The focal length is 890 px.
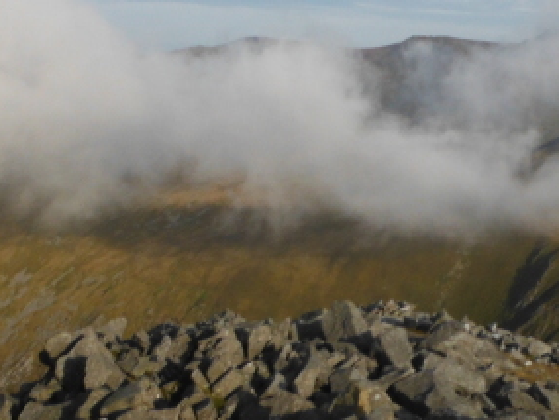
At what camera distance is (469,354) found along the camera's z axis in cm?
4118

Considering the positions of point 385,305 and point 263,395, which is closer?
point 263,395

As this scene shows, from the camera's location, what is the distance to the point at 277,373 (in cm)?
3300

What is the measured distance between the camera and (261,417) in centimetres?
3039

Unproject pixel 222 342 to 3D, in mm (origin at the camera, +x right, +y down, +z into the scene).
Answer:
(-2063, 5173, 35931)

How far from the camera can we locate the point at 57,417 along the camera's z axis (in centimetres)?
3302

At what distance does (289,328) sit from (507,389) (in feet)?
37.9

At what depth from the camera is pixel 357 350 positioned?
121 ft

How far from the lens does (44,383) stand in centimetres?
3652

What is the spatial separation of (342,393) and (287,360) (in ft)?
15.4

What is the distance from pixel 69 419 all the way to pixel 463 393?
1363cm

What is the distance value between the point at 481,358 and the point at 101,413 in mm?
18033

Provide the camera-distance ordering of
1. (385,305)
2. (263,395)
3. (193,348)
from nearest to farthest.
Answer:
(263,395) < (193,348) < (385,305)

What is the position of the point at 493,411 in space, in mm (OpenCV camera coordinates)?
(7476, 7046, 30900)

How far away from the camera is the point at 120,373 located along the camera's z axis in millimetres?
35335

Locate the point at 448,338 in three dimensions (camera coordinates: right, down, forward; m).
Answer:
(7.90, 6.05, 41.24)

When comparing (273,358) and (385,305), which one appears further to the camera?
(385,305)

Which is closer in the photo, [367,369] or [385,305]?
[367,369]

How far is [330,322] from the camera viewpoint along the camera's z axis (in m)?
39.9

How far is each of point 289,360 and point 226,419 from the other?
4.73 metres

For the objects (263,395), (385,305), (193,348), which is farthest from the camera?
(385,305)

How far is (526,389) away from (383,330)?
6451 mm

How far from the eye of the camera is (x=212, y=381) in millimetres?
33757
